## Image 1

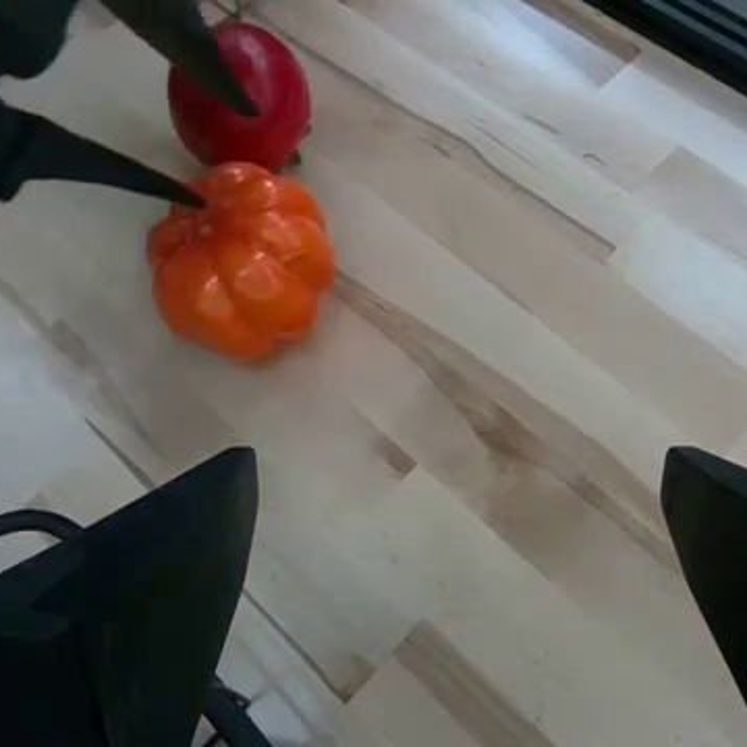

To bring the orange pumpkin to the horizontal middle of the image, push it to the right.
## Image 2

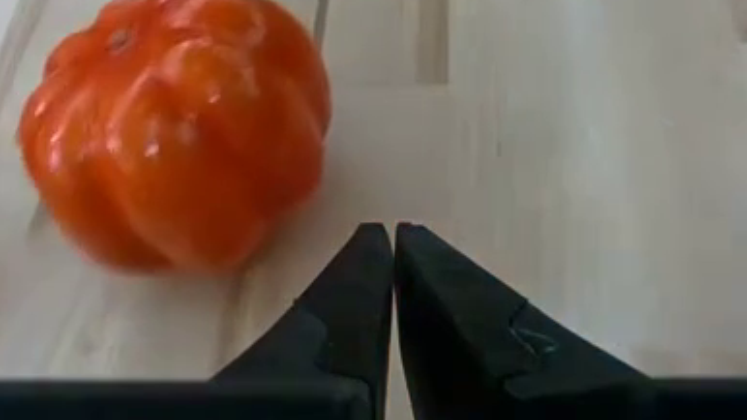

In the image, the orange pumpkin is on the left.
